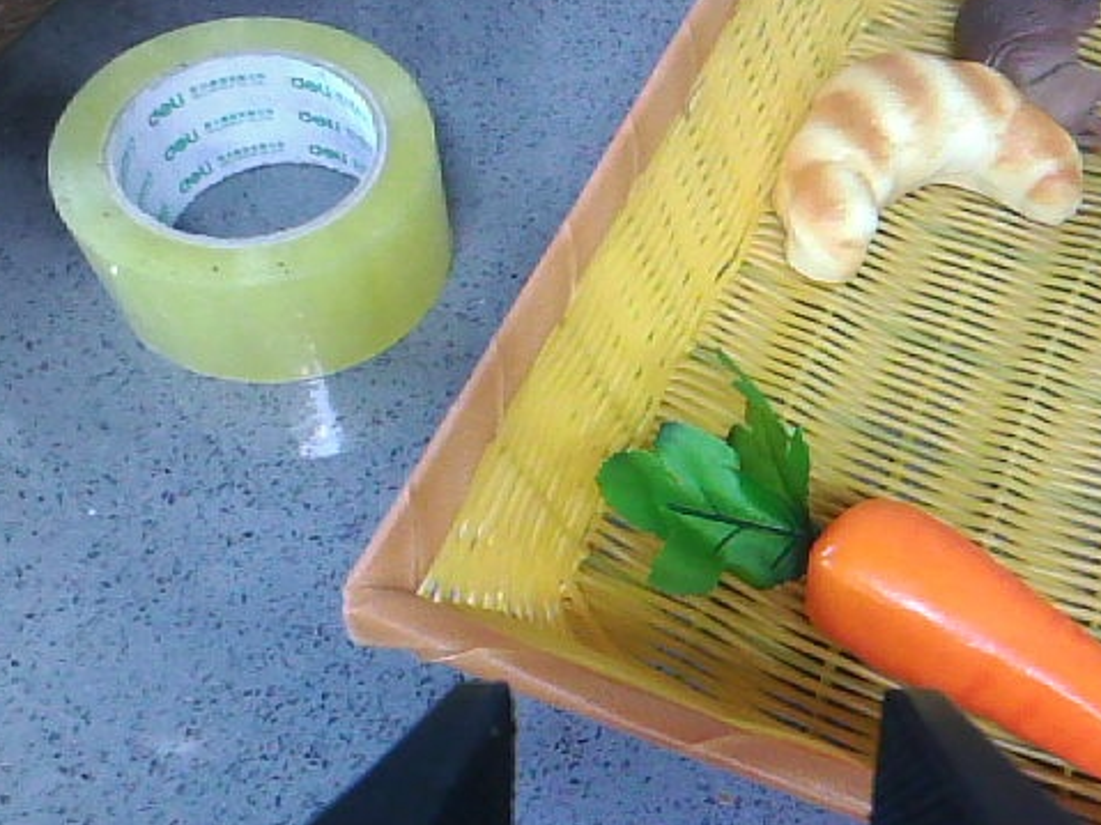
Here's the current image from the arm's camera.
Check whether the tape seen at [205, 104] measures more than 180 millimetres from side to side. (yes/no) No
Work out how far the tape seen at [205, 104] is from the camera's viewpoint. About 375 millimetres from the camera.
